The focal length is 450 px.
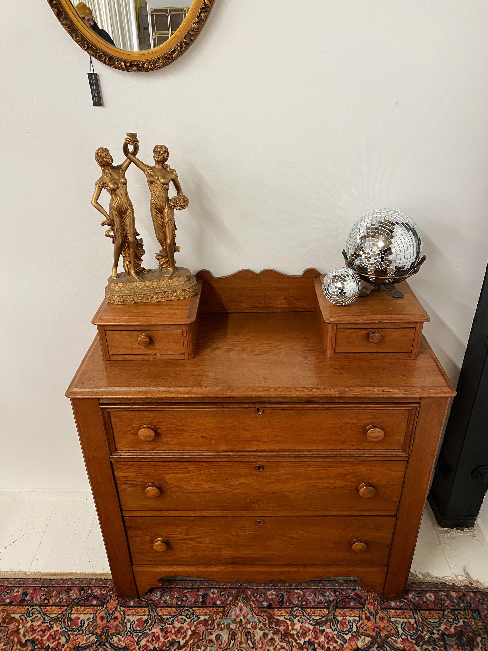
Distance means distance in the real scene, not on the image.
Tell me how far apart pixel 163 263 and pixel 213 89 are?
54 cm

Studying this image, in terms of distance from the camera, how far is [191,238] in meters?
1.56

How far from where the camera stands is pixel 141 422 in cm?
133

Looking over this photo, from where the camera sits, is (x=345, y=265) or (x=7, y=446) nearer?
(x=345, y=265)

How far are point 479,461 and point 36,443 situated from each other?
184 cm

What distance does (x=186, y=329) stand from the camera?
4.32ft

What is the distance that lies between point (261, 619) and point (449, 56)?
190 cm

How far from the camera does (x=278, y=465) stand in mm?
1387

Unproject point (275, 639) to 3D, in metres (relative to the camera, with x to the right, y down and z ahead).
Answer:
(0.10, 1.05, 1.51)

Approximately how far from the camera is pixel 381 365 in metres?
1.33

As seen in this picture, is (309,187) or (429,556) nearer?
(309,187)

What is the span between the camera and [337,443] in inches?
53.2

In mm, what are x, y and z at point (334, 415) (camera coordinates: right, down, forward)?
(262, 260, 1301)

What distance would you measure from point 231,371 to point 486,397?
95 centimetres

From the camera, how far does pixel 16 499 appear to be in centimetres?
204

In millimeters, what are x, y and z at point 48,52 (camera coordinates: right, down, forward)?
(-579, -806, 1327)

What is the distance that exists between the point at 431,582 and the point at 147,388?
1.31m

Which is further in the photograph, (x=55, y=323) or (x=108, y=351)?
(x=55, y=323)

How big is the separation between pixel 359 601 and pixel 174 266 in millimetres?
1355

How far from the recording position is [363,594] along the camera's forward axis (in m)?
1.64

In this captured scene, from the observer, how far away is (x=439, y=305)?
5.40 ft
